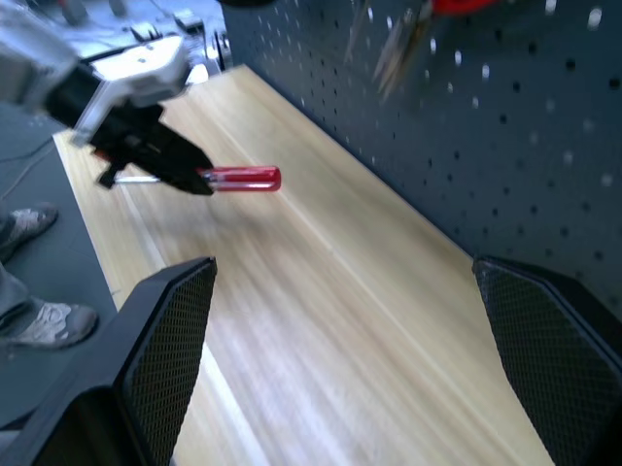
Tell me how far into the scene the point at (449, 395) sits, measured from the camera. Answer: 27.8 centimetres.
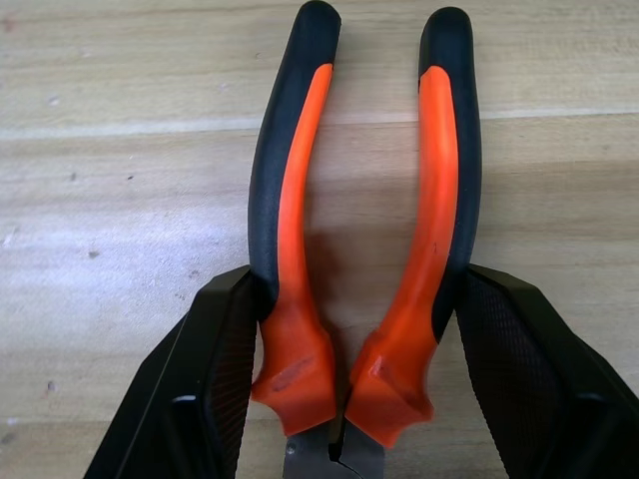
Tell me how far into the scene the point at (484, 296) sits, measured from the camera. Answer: 8.2 centimetres.
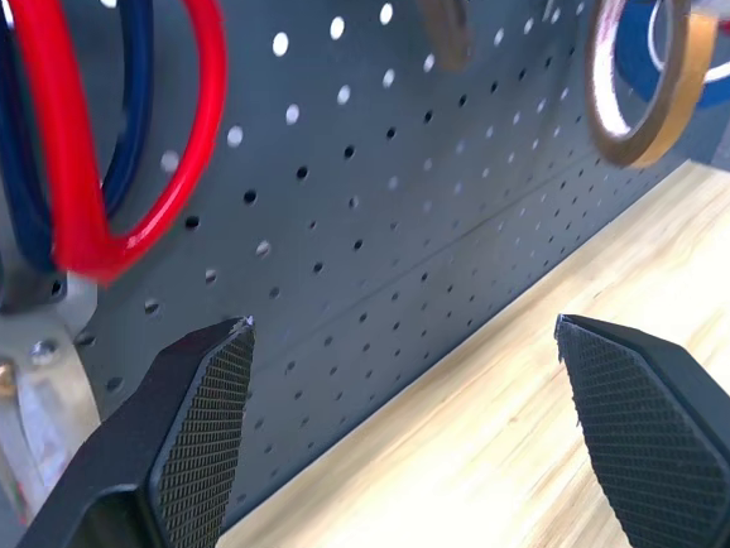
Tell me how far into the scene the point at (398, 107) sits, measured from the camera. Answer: 20.1 centimetres.
